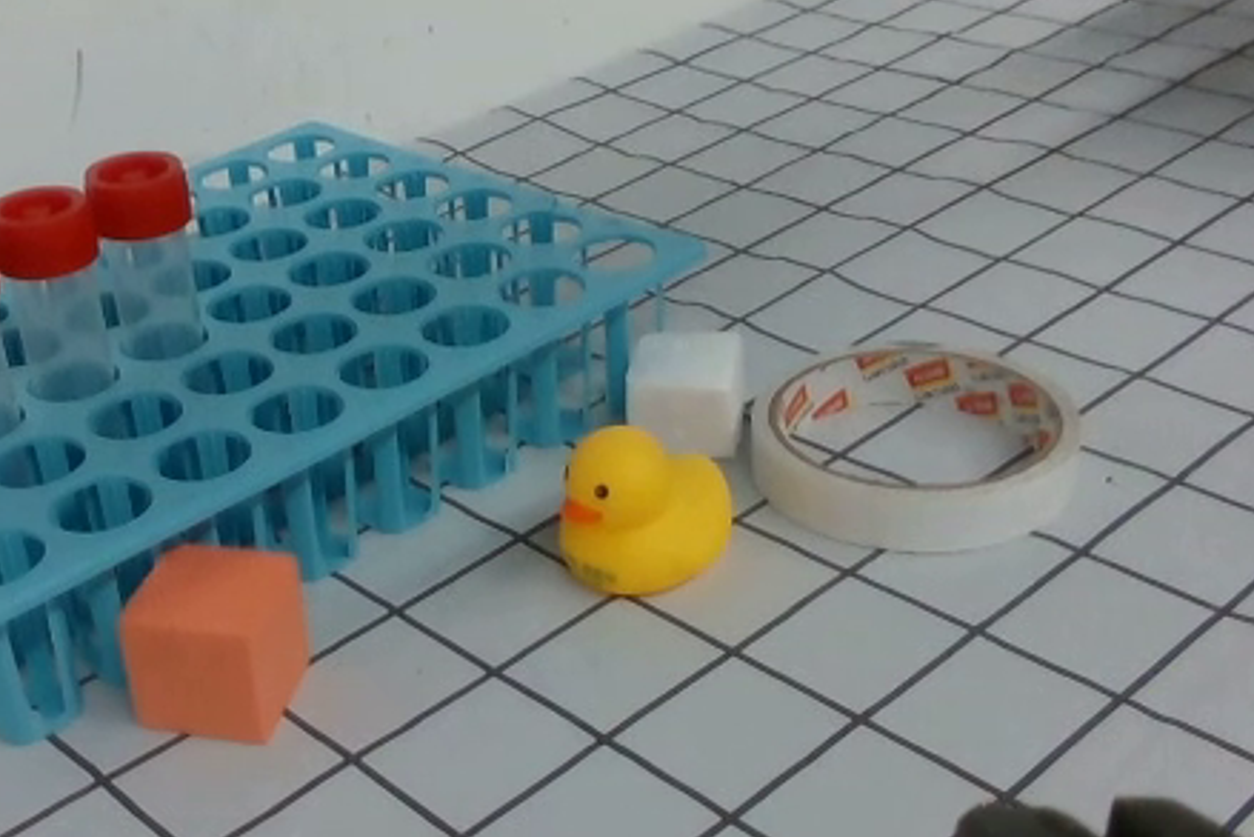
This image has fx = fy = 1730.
Someone faces the lens and wants the yellow duck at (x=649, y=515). Starting from the tape roll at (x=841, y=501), which way should they reach, their left or right? Right.
If you nudge a selection box from the tape roll to the yellow duck on this image using arrow keys, do you press right or left? Left.
